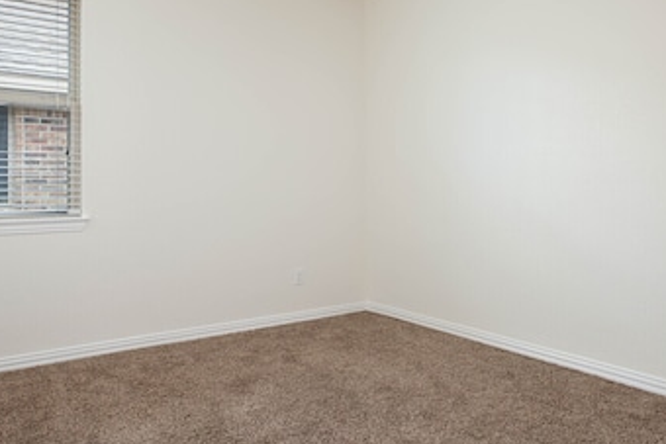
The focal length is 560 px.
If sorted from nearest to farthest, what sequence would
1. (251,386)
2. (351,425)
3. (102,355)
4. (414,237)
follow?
(351,425), (251,386), (102,355), (414,237)

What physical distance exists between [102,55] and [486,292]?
2730 millimetres

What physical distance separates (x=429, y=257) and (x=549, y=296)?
969mm

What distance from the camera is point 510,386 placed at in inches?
108

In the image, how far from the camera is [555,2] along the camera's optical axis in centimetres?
297

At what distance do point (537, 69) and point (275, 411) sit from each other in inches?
90.4

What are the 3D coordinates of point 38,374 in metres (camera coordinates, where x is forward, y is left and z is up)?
(3.00, 1.53, -0.79)

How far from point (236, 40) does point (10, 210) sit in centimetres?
173

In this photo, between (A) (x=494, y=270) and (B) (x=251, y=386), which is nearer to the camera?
(B) (x=251, y=386)

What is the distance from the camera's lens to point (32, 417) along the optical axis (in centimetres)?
246

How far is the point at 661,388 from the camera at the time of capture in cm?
263

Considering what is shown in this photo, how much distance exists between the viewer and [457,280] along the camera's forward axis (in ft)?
12.1

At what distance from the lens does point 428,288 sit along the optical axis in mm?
3934

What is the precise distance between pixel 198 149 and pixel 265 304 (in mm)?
1169

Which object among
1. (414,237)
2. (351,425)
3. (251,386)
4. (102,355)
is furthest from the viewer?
(414,237)

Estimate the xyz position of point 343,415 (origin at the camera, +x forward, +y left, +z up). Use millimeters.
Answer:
(2436, -49, -822)

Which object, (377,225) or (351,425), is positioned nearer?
(351,425)

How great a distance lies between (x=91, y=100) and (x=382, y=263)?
233cm

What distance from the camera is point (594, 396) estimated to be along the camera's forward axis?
8.59 ft

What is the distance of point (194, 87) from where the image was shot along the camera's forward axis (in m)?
3.57

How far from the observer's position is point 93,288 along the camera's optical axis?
10.9 ft

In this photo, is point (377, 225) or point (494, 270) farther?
point (377, 225)

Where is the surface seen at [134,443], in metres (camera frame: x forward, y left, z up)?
(2.22, 0.76, -0.84)
